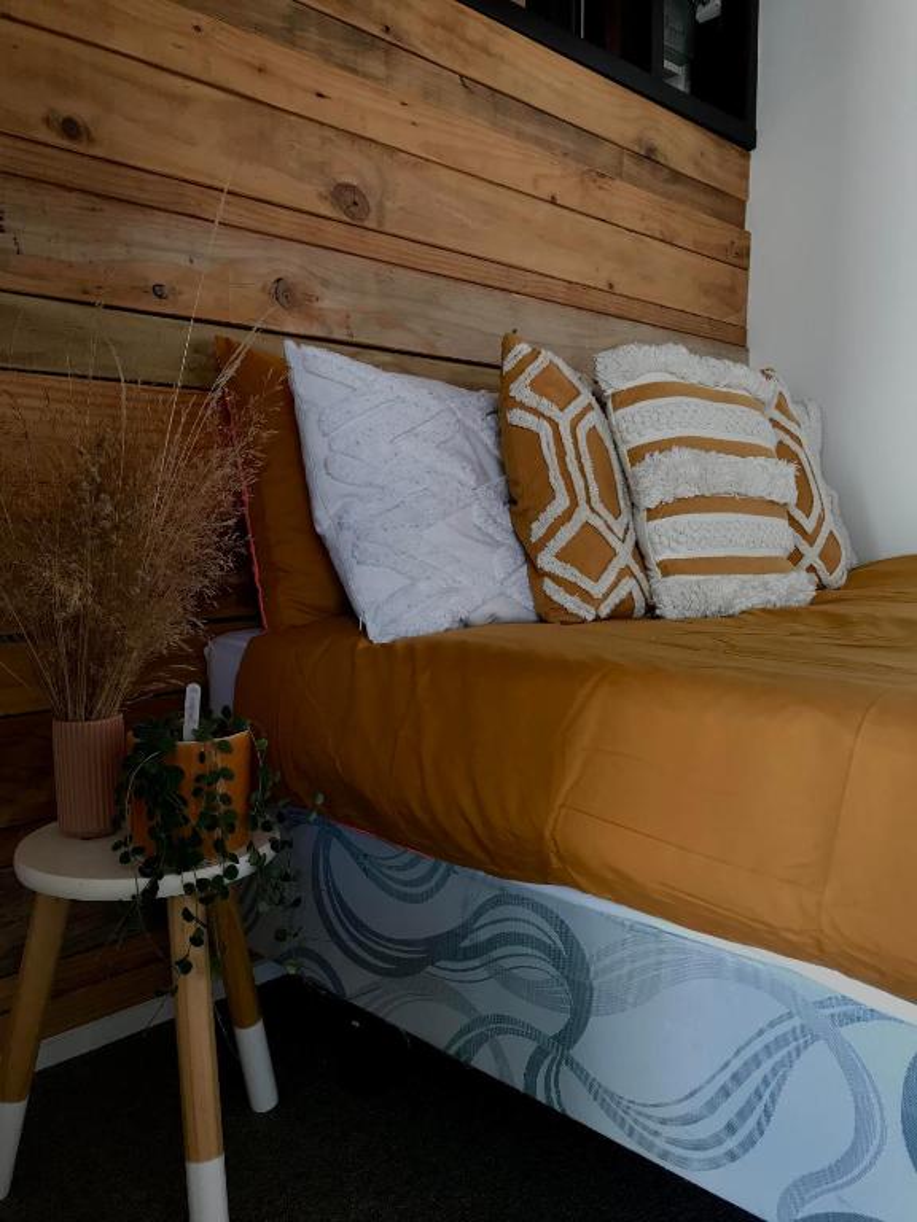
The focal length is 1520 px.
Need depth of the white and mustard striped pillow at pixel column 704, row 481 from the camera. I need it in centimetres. Its depth is about 231 centimeters.
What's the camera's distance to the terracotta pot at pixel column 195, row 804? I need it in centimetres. Around 178 centimeters.
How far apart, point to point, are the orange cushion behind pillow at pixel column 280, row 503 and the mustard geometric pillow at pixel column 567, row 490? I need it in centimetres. Close to 41 centimeters.
